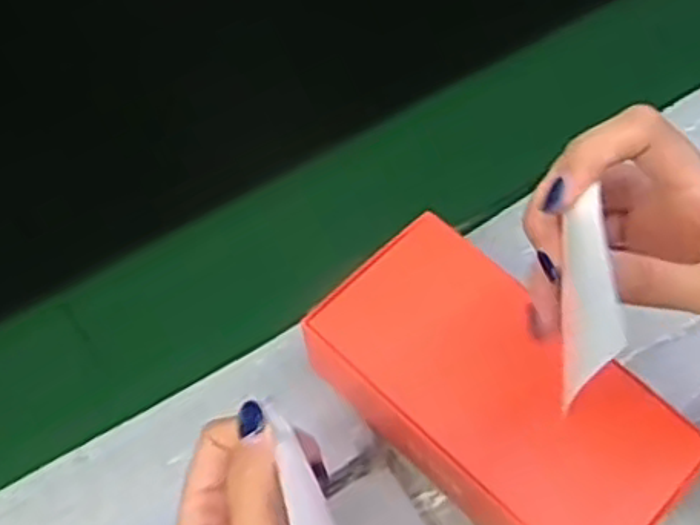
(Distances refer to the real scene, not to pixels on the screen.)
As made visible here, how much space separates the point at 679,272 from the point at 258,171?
678 millimetres

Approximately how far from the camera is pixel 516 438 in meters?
0.39

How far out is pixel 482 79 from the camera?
0.90m

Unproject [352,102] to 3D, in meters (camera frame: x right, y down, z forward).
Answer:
(0.003, -0.172, 0.945)

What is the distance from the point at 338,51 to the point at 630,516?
2.159 ft

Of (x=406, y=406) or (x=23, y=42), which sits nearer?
(x=406, y=406)

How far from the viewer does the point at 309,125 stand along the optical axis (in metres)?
0.94

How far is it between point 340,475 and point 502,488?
100 mm

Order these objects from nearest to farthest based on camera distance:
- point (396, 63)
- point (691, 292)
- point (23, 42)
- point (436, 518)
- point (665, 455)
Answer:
point (691, 292) < point (665, 455) < point (436, 518) < point (23, 42) < point (396, 63)

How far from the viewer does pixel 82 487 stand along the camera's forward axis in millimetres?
453

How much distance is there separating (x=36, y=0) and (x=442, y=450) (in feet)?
2.05

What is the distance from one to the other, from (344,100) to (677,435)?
62.9cm

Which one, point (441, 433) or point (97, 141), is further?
point (97, 141)

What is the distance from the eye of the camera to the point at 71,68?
855mm

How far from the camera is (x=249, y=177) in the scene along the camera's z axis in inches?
37.12

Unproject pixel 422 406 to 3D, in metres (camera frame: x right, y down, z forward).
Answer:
(0.034, 0.066, 0.402)

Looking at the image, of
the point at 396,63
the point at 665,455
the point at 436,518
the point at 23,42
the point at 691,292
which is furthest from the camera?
the point at 396,63

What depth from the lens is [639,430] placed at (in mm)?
387

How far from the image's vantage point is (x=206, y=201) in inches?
36.76

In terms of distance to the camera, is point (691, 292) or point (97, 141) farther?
point (97, 141)

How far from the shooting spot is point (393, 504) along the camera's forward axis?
1.437ft

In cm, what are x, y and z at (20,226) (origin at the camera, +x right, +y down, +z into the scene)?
(-30.8, -3.4, 84.7)

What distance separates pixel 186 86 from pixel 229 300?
8.76 inches
